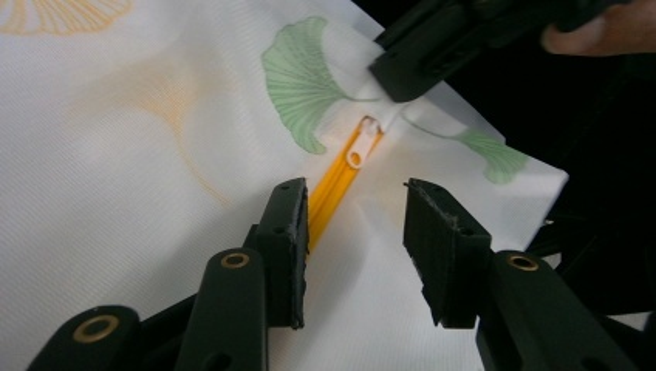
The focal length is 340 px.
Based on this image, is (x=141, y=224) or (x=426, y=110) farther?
(x=426, y=110)

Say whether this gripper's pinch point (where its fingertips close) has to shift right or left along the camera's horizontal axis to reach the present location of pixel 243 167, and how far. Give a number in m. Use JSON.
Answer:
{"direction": "left", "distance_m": 0.035}

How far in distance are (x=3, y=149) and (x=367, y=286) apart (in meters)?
0.105

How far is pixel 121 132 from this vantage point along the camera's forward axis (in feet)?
0.338

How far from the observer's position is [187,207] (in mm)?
103

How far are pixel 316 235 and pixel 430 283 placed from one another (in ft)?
0.119

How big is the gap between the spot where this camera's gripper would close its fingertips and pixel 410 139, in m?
0.056

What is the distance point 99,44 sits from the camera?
0.110 m

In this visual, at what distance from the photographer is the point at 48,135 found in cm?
9.3

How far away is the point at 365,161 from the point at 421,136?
0.039 m

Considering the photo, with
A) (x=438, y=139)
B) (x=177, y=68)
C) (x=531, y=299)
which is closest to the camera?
(x=531, y=299)

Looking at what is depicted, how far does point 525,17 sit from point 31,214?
163 mm

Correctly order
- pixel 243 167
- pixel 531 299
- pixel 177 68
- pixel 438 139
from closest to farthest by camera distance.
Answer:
1. pixel 531 299
2. pixel 243 167
3. pixel 177 68
4. pixel 438 139

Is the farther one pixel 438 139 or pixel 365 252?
pixel 438 139

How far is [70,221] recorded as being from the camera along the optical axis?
89 millimetres

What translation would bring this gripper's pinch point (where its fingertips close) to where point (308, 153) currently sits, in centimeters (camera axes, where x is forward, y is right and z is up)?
(0.5, -1.6, 1.9)

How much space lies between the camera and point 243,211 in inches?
3.75

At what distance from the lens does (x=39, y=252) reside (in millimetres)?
83

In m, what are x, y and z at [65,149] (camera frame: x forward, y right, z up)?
(0.094, -0.074, 0.010)

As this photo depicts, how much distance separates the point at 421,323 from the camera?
104 millimetres

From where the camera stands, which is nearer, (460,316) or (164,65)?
(460,316)

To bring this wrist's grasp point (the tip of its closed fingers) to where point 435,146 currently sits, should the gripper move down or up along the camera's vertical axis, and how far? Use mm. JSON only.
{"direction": "up", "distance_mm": 26}

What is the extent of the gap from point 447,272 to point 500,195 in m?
0.099

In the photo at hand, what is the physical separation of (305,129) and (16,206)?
0.278 ft

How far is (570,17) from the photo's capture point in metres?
0.112

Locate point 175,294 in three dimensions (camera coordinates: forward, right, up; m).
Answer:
(0.082, -0.038, -0.027)

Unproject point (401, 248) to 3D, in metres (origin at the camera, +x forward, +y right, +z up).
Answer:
(0.117, 0.025, -0.022)
